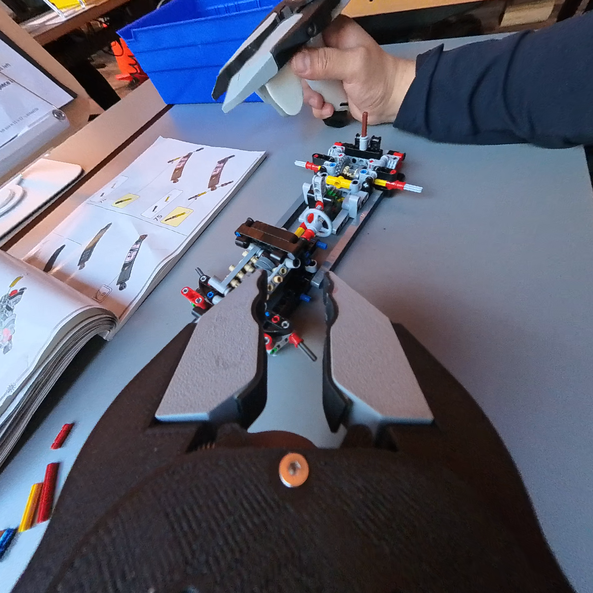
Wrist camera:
the long brick-built car chassis seen at (266, 236) distance to camera - 174 mm.
pixel (212, 365) / the grey steering wheel seen at (317, 221) distance - 127 mm.
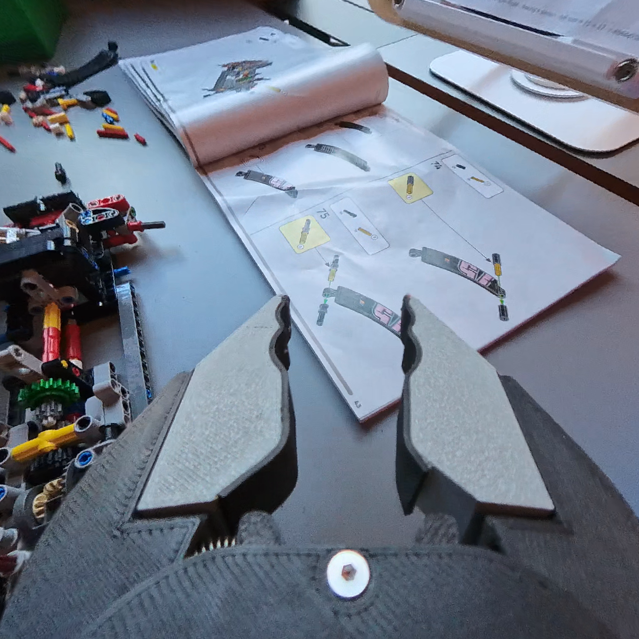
the stand seen at (504, 91) distance to camera - 348 mm.
the stand seen at (504, 91) / the booklet seen at (381, 240) distance - 251 mm.
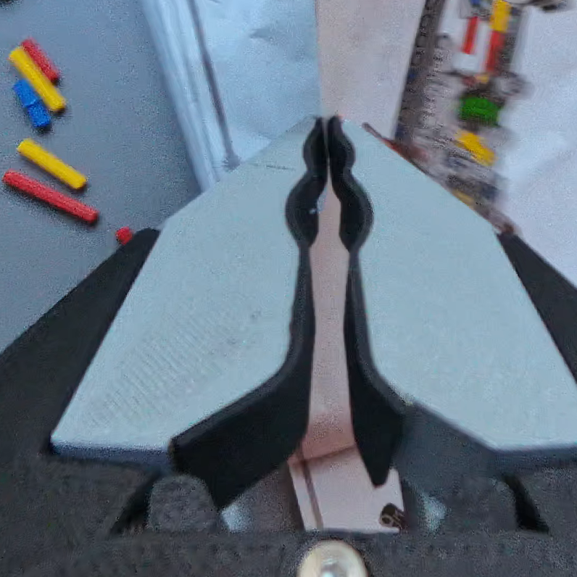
pixel (322, 171) distance to camera - 124 mm.
pixel (457, 7) / pixel (247, 449) distance - 137 mm.
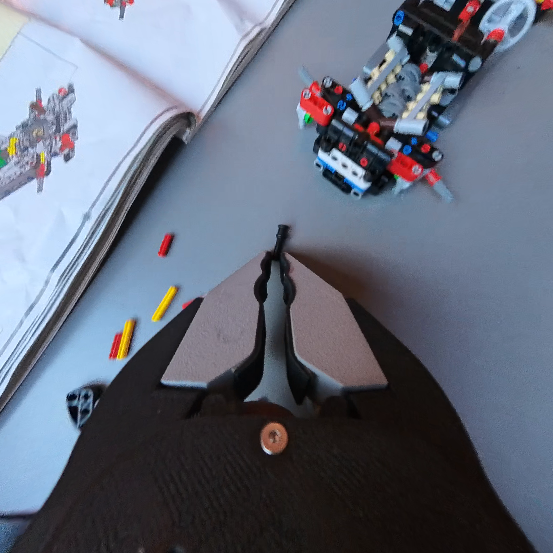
the open booklet seen at (119, 90) distance to camera - 143 mm.
the small black pin seen at (281, 238) / the grey table seen at (239, 179) distance - 52 mm.
